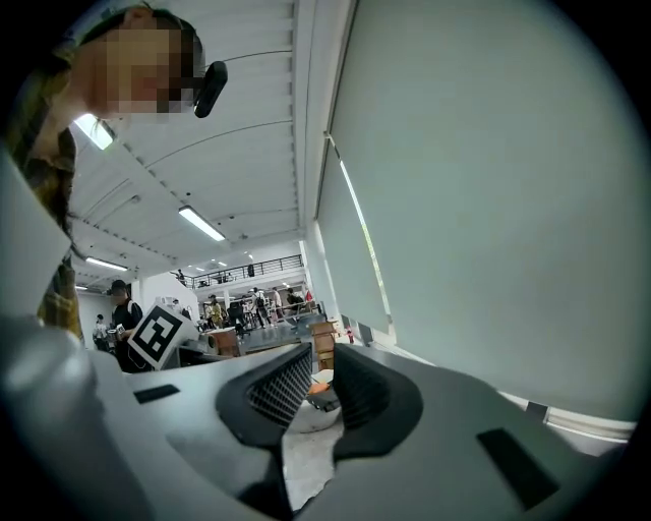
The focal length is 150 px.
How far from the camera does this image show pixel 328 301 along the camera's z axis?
2683 millimetres

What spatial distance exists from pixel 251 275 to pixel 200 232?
2.421 meters

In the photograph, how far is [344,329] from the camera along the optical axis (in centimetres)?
250.8

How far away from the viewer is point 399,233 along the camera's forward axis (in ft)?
2.292

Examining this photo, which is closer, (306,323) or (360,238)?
(360,238)

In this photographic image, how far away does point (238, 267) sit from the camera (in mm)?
4864

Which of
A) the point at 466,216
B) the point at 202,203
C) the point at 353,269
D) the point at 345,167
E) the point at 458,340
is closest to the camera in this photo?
the point at 466,216

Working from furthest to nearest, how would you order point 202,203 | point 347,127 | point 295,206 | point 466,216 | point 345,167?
point 295,206
point 202,203
point 345,167
point 347,127
point 466,216

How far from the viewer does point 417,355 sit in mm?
666

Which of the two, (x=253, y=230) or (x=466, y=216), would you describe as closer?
(x=466, y=216)

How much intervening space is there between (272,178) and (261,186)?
222mm

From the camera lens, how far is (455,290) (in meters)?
0.438

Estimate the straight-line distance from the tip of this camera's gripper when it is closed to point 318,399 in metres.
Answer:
1.163

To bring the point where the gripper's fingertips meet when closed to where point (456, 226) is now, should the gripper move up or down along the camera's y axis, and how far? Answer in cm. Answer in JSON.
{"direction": "up", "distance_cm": 17.3}

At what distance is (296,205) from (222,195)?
4.422 feet

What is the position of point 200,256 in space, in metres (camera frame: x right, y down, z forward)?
(-3.244, -0.184, 3.346)

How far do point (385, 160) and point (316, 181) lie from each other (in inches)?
58.03

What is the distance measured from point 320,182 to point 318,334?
203.7 centimetres

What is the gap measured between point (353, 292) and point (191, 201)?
2676mm

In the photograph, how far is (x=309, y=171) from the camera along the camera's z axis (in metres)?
1.772

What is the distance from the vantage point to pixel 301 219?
316.4 centimetres

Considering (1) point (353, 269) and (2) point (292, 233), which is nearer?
(1) point (353, 269)

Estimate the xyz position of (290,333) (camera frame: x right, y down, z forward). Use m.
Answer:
(-0.933, 1.830, 3.799)

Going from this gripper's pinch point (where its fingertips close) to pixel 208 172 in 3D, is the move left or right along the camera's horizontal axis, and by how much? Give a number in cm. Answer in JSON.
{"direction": "left", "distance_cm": 150.7}

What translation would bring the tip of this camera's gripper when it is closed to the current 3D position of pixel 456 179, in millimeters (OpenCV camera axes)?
(405, -311, 243)

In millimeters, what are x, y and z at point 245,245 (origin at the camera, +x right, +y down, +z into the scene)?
(-1998, -456, 3561)

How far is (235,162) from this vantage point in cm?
155.8
